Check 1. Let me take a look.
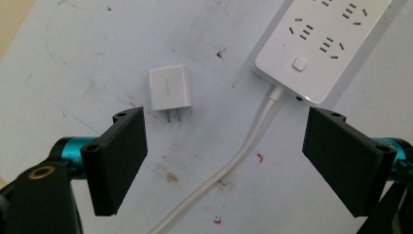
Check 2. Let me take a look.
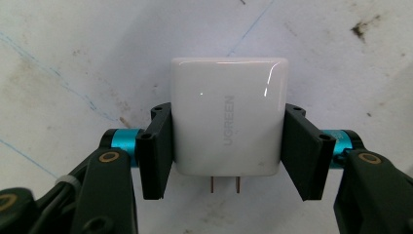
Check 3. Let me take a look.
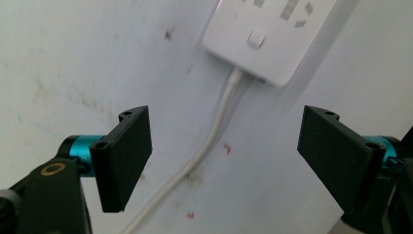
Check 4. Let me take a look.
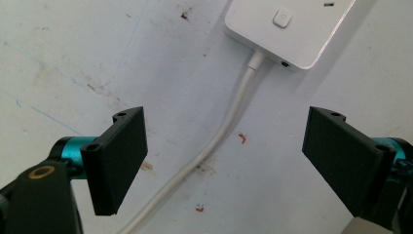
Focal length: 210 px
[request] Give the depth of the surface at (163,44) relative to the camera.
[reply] 0.214 m
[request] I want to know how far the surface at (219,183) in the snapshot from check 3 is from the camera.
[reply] 0.242 m
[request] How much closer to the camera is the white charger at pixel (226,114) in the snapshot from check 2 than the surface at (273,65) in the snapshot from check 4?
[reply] 0.129 m
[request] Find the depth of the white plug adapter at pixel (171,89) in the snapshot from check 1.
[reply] 0.242 m
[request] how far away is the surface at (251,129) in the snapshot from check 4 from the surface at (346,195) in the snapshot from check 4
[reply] 0.140 m
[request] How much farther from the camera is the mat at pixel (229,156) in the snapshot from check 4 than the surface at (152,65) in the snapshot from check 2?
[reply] 0.118 m
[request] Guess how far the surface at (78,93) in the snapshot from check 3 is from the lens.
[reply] 0.246 m
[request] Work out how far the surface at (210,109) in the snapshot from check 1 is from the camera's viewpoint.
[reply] 0.262 m
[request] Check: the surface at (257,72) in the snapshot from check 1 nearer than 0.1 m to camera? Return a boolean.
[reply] False
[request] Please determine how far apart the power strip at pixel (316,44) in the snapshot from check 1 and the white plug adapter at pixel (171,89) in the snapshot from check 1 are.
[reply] 0.165 m
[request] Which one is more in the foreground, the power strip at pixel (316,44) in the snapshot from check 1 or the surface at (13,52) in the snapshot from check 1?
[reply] The power strip at pixel (316,44) in the snapshot from check 1
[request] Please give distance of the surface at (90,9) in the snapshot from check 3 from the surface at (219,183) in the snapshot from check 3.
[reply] 0.239 m
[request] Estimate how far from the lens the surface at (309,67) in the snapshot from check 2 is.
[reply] 0.105 m
